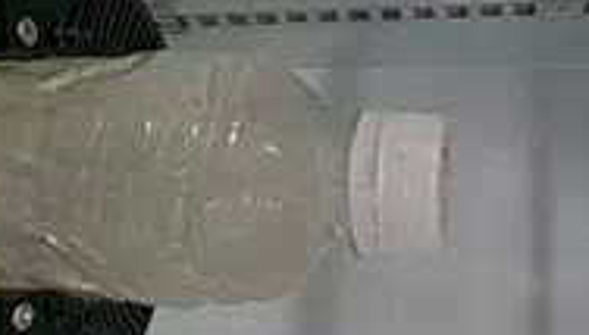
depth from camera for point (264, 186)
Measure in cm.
It's about 14.0 cm away.
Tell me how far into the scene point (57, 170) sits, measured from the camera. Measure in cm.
Approximately 14.1 cm.
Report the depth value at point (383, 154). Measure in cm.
The depth is 13.8 cm.
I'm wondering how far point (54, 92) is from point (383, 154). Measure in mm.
Roughly 68 mm in a straight line.
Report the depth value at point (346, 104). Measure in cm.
I'd estimate 32.3 cm.
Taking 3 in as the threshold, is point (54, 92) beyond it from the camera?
yes
